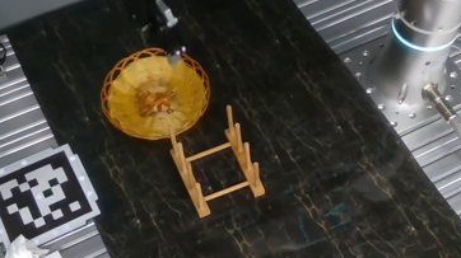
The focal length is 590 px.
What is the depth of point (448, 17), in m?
1.00
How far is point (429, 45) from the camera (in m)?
1.06
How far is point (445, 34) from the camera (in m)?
1.04
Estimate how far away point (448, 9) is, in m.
0.99
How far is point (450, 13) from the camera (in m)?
1.00
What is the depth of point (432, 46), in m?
1.07
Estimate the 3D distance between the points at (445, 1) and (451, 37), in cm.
10.6
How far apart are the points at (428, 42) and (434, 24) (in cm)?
4.5
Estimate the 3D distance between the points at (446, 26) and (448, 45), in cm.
6.4
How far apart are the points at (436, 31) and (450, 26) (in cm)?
2.5
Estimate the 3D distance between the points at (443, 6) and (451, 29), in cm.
6.8
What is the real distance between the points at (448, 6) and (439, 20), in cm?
3.3
